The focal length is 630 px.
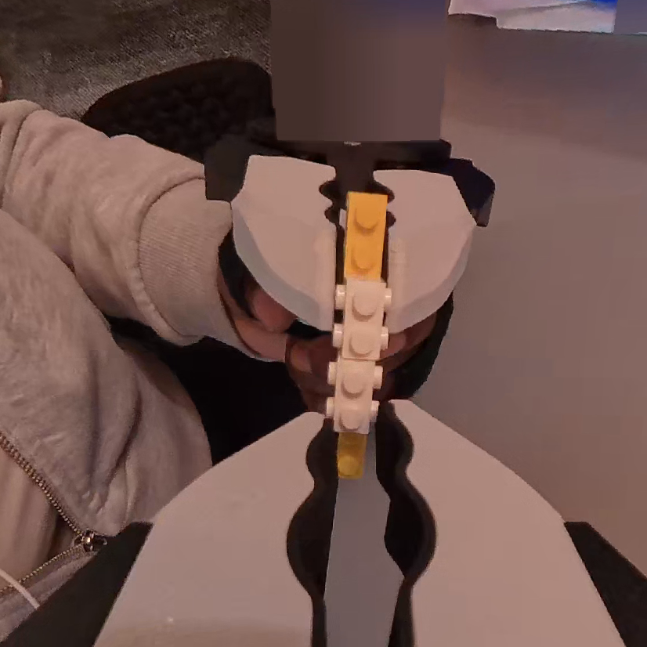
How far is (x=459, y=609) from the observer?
2.84 inches

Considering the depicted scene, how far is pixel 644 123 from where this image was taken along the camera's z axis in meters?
0.303

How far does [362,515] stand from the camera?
298mm

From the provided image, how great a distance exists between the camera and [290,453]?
0.107 meters

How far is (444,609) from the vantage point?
0.072m

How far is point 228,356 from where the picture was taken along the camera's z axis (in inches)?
18.49

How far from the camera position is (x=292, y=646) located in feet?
0.224
